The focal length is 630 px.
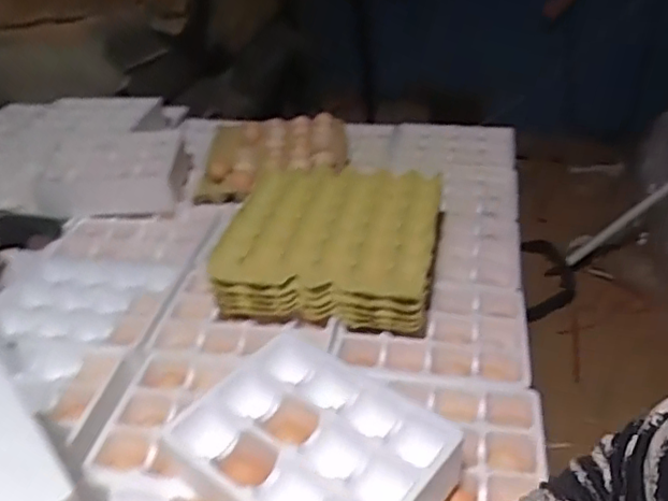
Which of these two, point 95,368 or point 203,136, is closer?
point 95,368

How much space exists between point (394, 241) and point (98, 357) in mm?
415

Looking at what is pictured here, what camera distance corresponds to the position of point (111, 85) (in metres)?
1.416

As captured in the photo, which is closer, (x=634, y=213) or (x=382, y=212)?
(x=382, y=212)

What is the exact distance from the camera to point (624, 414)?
1934 mm

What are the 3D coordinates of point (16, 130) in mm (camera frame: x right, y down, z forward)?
(-680, -256, 1356)

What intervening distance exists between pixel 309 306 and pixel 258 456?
10.49 inches

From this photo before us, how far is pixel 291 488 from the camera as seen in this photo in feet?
1.871

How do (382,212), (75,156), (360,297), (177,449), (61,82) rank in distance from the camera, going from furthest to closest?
(61,82), (75,156), (382,212), (360,297), (177,449)

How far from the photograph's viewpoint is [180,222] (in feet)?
3.487

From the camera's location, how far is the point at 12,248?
101.4 cm

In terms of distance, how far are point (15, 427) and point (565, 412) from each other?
1.739m

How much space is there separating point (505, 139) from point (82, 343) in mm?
889

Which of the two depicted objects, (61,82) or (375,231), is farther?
(61,82)

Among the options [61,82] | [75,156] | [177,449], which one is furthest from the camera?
[61,82]

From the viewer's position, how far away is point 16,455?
0.521m

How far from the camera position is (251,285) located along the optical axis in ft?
2.702

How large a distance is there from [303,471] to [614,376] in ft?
5.478

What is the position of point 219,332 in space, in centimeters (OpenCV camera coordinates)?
(-15.1, 10.9, 83.9)

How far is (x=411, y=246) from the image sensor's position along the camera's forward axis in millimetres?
825

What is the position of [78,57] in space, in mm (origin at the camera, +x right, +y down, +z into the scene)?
(-572, -433, 1421)

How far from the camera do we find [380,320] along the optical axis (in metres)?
0.820

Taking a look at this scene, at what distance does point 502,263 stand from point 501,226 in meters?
0.101
